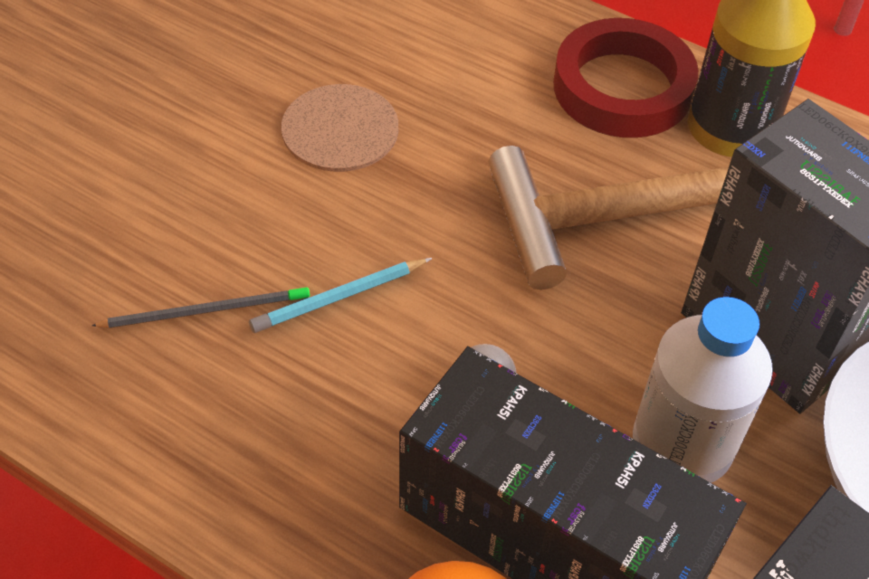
If you measured straight from the surface at (559, 74) to the pencil at (204, 308) with a ruler, what would you get, in inches? Leave out the unit.
=> 12.7
Compute the depth of the pencil at (204, 308) in camera coordinates. (in inches) Leave out the unit.
=> 30.5
Find the distance between the surface at (427, 12) and the camera. (in inches) Leave out the unit.
=> 38.0
Distance from the surface at (775, 365) to the box at (552, 485), in inches? Leave out the unit.
=> 8.1
Checking: how far is the surface at (520, 242) from the surface at (427, 12), in inches? Leave out the unit.
=> 10.4
Roughly how far is the surface at (616, 463) from the surface at (110, 102) in the actual scene, in inches? Leave out the unit.
=> 19.6
The box at (552, 485) closer than 19 in to the lens?
=> No
